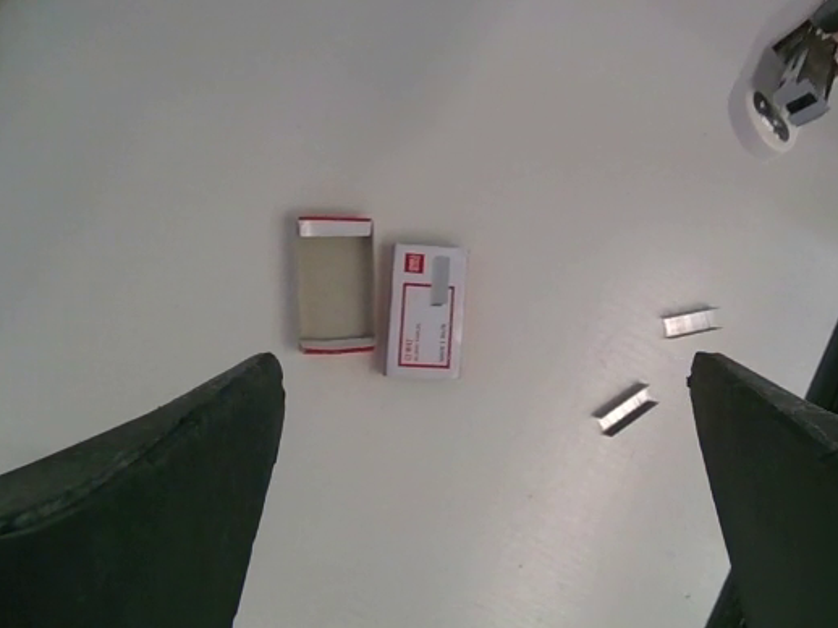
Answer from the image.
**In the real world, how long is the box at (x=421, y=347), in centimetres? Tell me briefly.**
That's around 6.7 cm.

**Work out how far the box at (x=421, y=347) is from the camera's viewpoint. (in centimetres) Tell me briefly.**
Somewhere near 35.6 cm.

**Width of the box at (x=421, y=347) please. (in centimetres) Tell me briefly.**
It's about 3.7 cm across.

